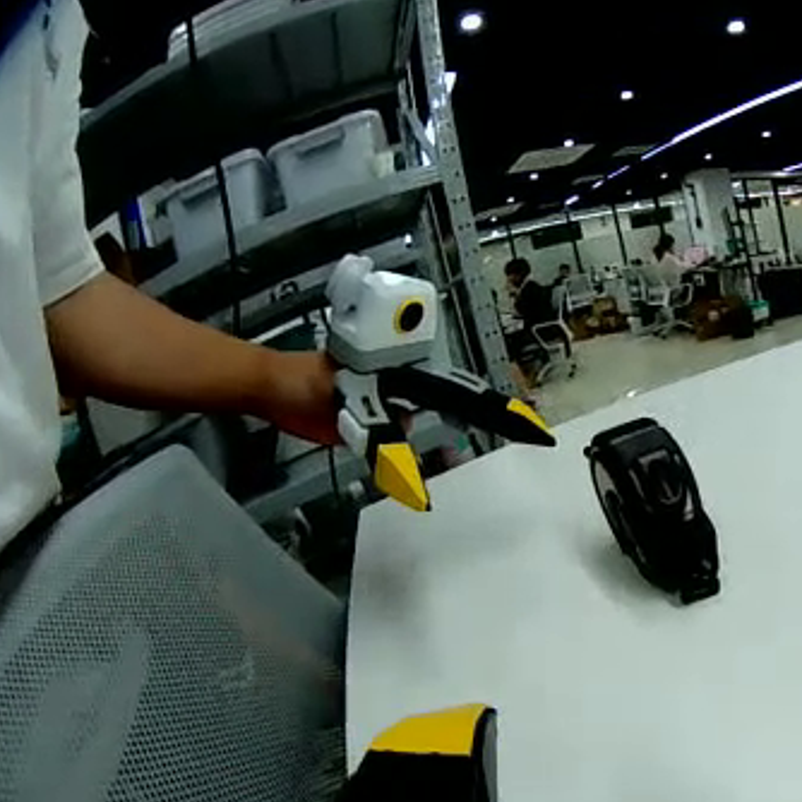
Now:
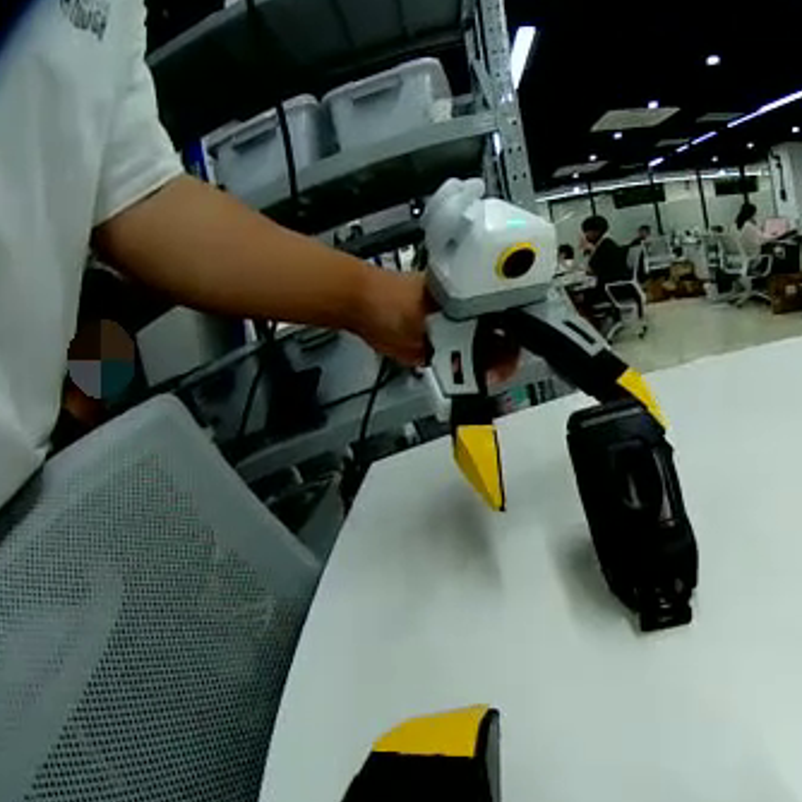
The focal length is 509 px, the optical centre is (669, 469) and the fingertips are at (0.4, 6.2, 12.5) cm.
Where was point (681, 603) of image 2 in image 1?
[711, 577]
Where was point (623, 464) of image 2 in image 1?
[655, 470]
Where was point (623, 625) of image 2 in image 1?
[663, 603]
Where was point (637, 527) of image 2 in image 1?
[667, 521]
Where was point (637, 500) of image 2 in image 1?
[672, 496]
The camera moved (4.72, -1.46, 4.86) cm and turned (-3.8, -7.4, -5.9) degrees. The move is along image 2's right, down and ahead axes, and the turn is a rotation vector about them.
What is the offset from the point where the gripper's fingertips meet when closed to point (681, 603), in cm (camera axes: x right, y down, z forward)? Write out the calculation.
In image 1: (711, 577)
Lens distortion: small
With the camera's turn undone = (711, 577) rotated by (3.8, 7.4, 5.9) degrees = (767, 551)
Parallax in x = 767 - 681 = 86 px
Pixels from centre = 767 - 669 = 98 px
Depth = (focal length * move right - pixels from centre * move ahead) / parallax = (509 * 4.72 - 98 * 4.86) / 86 = (2402.48 - 476.28) / 86 = 1926.2 / 86 = 22.4 cm
Right of the camera = (x - centre x) * depth / focal length = (681 - 669) * 22.4 / 509 = 0.5 cm
Down from the camera = (y - centre y) * depth / focal length = (603 - 469) * 22.4 / 509 = 5.9 cm
From the fingertips = (right, down, depth) - fingertips = (0.5, 5.9, 22.4) - (0.4, 6.2, 12.5) = (0.1, -0.3, 9.9) cm
Would closing now pinch that exact spot? no
